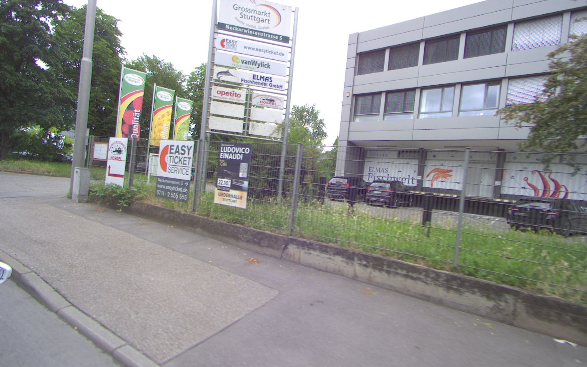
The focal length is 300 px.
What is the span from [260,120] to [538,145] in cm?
559

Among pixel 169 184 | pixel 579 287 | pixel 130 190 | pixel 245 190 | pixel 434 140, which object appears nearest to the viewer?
pixel 579 287

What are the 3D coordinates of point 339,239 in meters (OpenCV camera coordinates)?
(0.73, 0.75, 4.97)

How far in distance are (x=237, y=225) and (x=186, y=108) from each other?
89.4 feet

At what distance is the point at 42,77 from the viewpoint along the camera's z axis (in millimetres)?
17981

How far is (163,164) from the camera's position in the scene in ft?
23.1

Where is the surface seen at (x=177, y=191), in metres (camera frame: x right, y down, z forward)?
(-2.62, -0.01, 6.71)

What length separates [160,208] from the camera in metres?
6.75

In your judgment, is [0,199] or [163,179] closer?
[163,179]

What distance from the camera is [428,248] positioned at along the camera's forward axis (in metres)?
4.19

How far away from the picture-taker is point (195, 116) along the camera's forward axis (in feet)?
127

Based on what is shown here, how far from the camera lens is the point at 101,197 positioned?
24.1 ft

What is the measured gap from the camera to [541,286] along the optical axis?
145 inches

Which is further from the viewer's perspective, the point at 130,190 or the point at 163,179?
the point at 130,190

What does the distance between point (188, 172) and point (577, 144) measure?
699 centimetres

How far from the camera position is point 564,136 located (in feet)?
14.9

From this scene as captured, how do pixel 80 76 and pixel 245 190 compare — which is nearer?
pixel 245 190

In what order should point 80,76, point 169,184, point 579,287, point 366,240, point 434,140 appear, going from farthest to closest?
point 434,140
point 80,76
point 169,184
point 366,240
point 579,287

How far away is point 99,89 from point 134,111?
18109 mm

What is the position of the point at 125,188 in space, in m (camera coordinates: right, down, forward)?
(-4.19, -0.08, 7.45)

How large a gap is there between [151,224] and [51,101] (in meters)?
17.8

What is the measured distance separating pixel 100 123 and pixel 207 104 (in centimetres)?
2907

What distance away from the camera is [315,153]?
8296 millimetres
